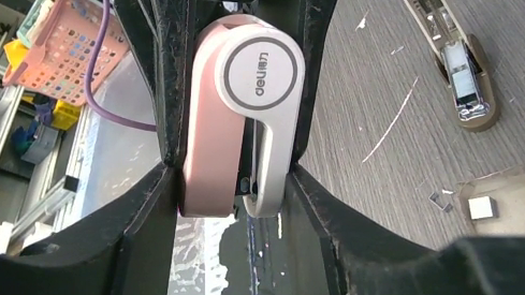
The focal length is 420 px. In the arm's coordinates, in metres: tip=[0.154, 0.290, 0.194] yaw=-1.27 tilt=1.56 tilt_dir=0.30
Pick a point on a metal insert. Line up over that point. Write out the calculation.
Metal insert: at (449, 64)
Where the gripper would land: (230, 168)
Offset right in the image ~ 0.054 m
Offset up in the image ~ 0.132 m
Image right, in the arm's axes = (cos(yaw), sin(yaw)) = (cos(-1.27), sin(-1.27)) = (0.296, -0.955)
Image up, in the arm's axes = (-sin(yaw), cos(yaw)) = (0.955, 0.296)
Move = offset right * image right + offset up * image up = 0.054 * (0.296, -0.955) + 0.132 * (0.955, 0.296) = (0.142, -0.012) m
New position = tip + move = (0.154, 0.290) + (0.142, -0.012) = (0.296, 0.278) m
Distance to move = sqrt(0.142**2 + (-0.012)**2) = 0.143 m
Lined up before moving (within 0.02 m)? 0.143 >= 0.02, so no
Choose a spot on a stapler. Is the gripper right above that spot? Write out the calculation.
Stapler: at (242, 120)
Where the gripper would land: (230, 168)
Offset right in the image ~ 0.024 m
Offset up in the image ~ -0.003 m
Image right, in the arm's axes = (cos(yaw), sin(yaw)) = (cos(-1.27), sin(-1.27)) = (0.296, -0.955)
Image up, in the arm's axes = (-sin(yaw), cos(yaw)) = (0.955, 0.296)
Move = offset right * image right + offset up * image up = 0.024 * (0.296, -0.955) + (-0.003) * (0.955, 0.296) = (0.004, -0.024) m
New position = tip + move = (0.154, 0.290) + (0.004, -0.024) = (0.158, 0.266) m
Distance to move = sqrt(0.004**2 + (-0.024)**2) = 0.024 m
Lined up (within 0.02 m)? 0.024 >= 0.02, so no
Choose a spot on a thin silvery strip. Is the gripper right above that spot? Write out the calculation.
Thin silvery strip: at (403, 105)
Where the gripper would land: (230, 168)
Offset right in the image ~ 0.010 m
Offset up in the image ~ 0.135 m
Image right, in the arm's axes = (cos(yaw), sin(yaw)) = (cos(-1.27), sin(-1.27)) = (0.296, -0.955)
Image up, in the arm's axes = (-sin(yaw), cos(yaw)) = (0.955, 0.296)
Move = offset right * image right + offset up * image up = 0.010 * (0.296, -0.955) + 0.135 * (0.955, 0.296) = (0.132, 0.030) m
New position = tip + move = (0.154, 0.290) + (0.132, 0.030) = (0.286, 0.320) m
Distance to move = sqrt(0.132**2 + 0.030**2) = 0.135 m
Lined up (within 0.02 m)? 0.135 >= 0.02, so no
